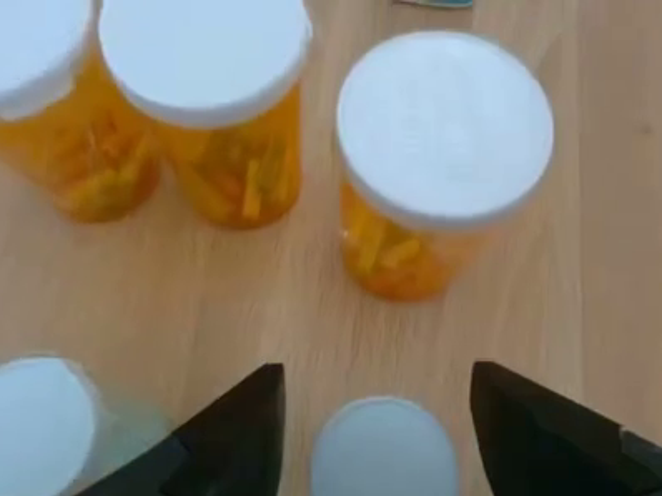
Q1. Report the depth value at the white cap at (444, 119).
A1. 10.6 centimeters.

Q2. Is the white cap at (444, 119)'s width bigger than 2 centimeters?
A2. Yes.

